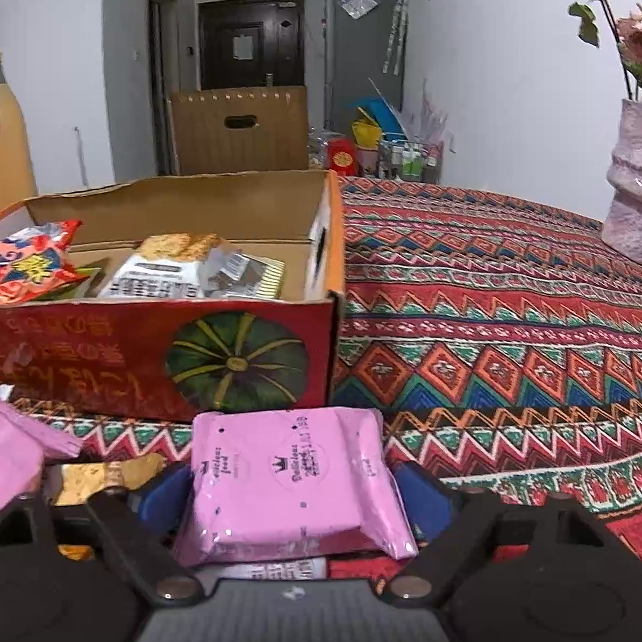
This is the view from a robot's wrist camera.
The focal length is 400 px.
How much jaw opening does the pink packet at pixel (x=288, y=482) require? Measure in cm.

6.5 centimeters.

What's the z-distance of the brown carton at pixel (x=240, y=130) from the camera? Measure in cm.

94.3 centimeters.

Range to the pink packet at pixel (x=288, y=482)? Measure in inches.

4.7 inches.

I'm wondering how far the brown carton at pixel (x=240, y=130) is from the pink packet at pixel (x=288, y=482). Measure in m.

1.094 meters.

